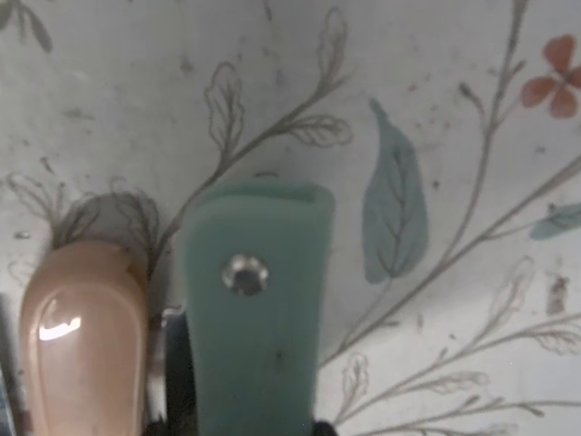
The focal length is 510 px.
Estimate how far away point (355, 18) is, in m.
0.08
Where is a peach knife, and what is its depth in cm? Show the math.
Pixel: (83, 346)
Edges: (25, 406), (144, 401)
Size in the image = sqrt((144 - 25)**2 + (406 - 401)**2) = 119 px
True size ~ 2.2 cm
Distance from the camera = focal length * true size / size in the image = 510 * 2.2 / 119 = 9.4 cm
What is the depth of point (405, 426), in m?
0.12
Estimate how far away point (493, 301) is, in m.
0.11
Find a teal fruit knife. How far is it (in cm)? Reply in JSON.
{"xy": [252, 316], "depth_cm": 7.6}
